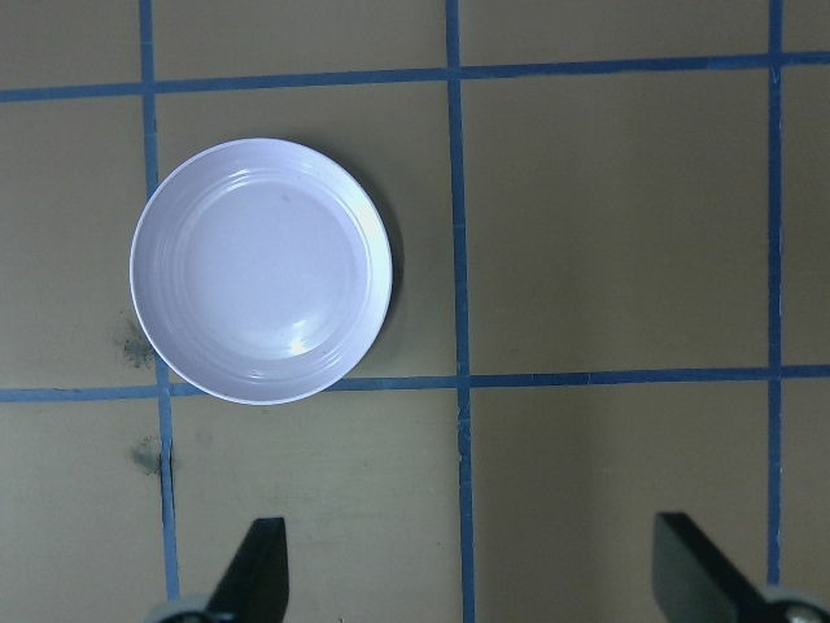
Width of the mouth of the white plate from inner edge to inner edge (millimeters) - 184 millimetres
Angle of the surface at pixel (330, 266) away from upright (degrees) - 90 degrees
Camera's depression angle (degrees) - 86 degrees
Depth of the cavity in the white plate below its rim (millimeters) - 23 millimetres
